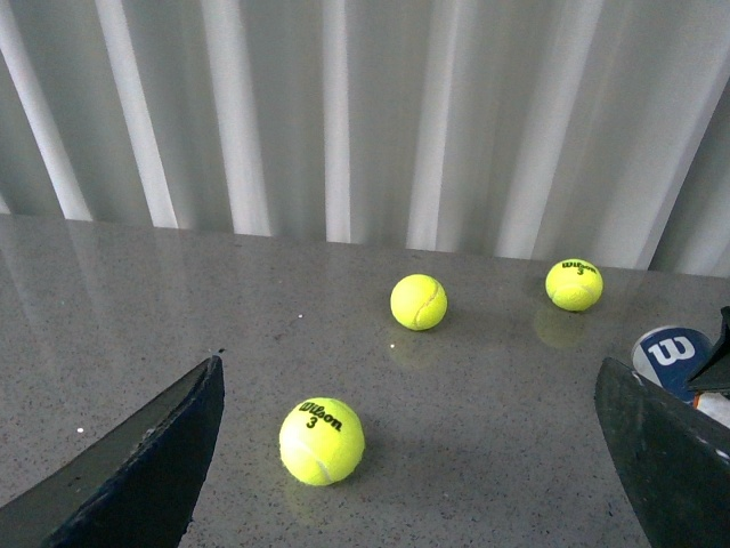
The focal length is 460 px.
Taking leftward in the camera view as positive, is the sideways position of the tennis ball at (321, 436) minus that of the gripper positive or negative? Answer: Positive
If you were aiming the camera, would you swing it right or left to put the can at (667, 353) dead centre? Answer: Right
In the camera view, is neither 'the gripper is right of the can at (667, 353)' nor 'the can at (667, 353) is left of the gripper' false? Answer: No
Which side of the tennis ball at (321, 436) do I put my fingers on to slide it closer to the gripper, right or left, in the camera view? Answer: Left
